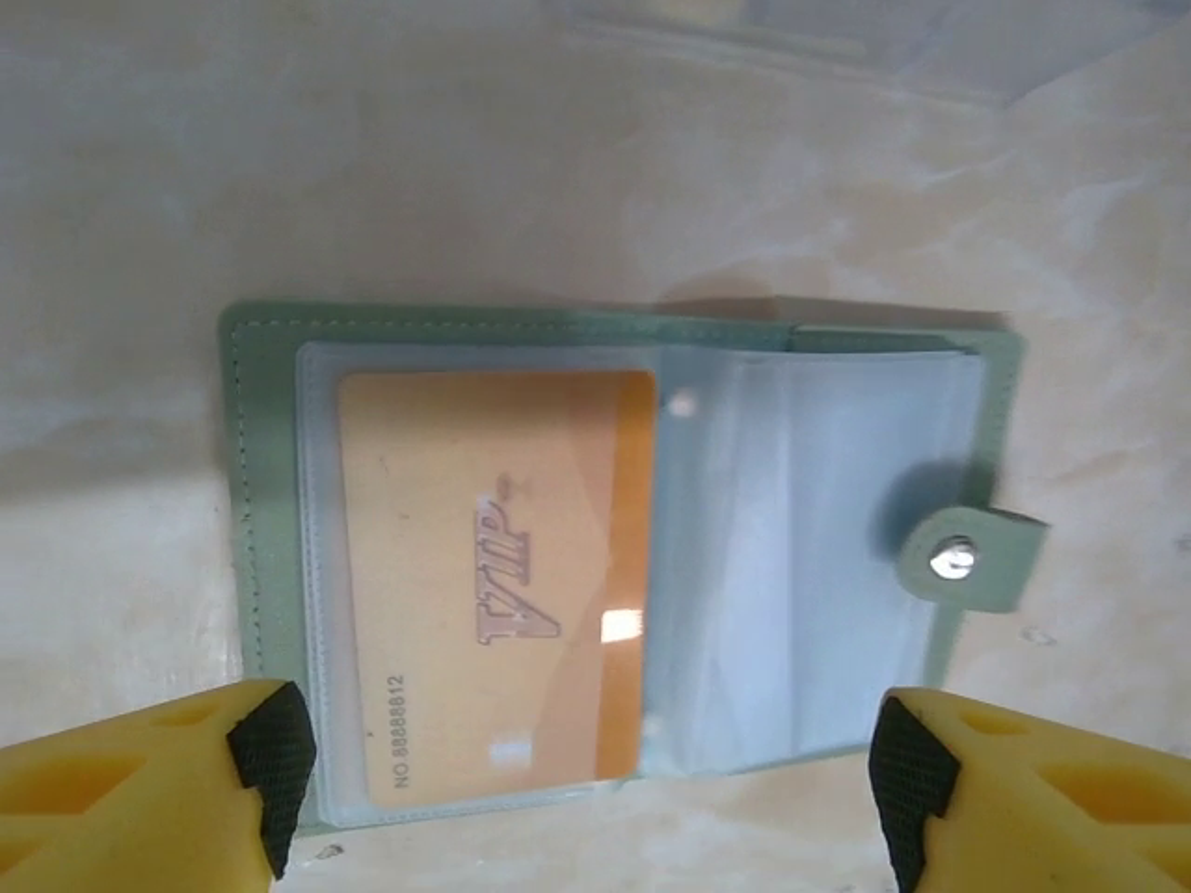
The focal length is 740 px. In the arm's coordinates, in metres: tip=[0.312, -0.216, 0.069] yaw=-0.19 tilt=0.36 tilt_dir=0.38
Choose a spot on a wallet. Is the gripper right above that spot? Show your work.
Wallet: at (561, 553)
Going straight down, the gripper lands at: (516, 577)
Error right in the picture ≈ 0.008 m
Error up in the picture ≈ 0.004 m
Picture right, in the arm's axes = (cos(yaw), sin(yaw)) = (cos(-0.19), sin(-0.19)) = (0.982, -0.189)
Picture up, in the arm's axes = (-sin(yaw), cos(yaw)) = (0.189, 0.982)
Move = error right * picture right + error up * picture up = 0.008 * (0.982, -0.189) + 0.004 * (0.189, 0.982) = (0.009, 0.002) m
Goal = tip + move = (0.312, -0.216) + (0.009, 0.002) = (0.321, -0.214) m
Length of the move = sqrt(0.009^2 + 0.002^2) = 0.009 m
Lined up (within 0.02 m)? 0.009 < 0.02, so yes
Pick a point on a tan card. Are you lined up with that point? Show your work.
Tan card: at (497, 484)
Going straight down, the gripper lands at: (516, 577)
Error right in the picture ≈ -0.003 m
Error up in the picture ≈ 0.019 m
Picture right, in the arm's axes = (cos(yaw), sin(yaw)) = (cos(-0.19), sin(-0.19)) = (0.982, -0.189)
Picture up, in the arm's axes = (-sin(yaw), cos(yaw)) = (0.189, 0.982)
Move = error right * picture right + error up * picture up = -0.003 * (0.982, -0.189) + 0.019 * (0.189, 0.982) = (0.001, 0.019) m
Goal = tip + move = (0.312, -0.216) + (0.001, 0.019) = (0.313, -0.197) m
Length of the move = sqrt(0.001^2 + 0.019^2) = 0.019 m
Lined up (within 0.02 m)? 0.019 < 0.02, so yes
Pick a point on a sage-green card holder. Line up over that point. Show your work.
Sage-green card holder: at (829, 534)
Going straight down, the gripper lands at: (516, 577)
Error right in the picture ≈ 0.073 m
Error up in the picture ≈ -0.002 m
Picture right, in the arm's axes = (cos(yaw), sin(yaw)) = (cos(-0.19), sin(-0.19)) = (0.982, -0.189)
Picture up, in the arm's axes = (-sin(yaw), cos(yaw)) = (0.189, 0.982)
Move = error right * picture right + error up * picture up = 0.073 * (0.982, -0.189) + (-0.002) * (0.189, 0.982) = (0.071, -0.016) m
Goal = tip + move = (0.312, -0.216) + (0.071, -0.016) = (0.383, -0.232) m
Length of the move = sqrt(0.071^2 + (-0.016)^2) = 0.073 m
Lined up before the move (within 0.02 m)? 0.073 >= 0.02, so no
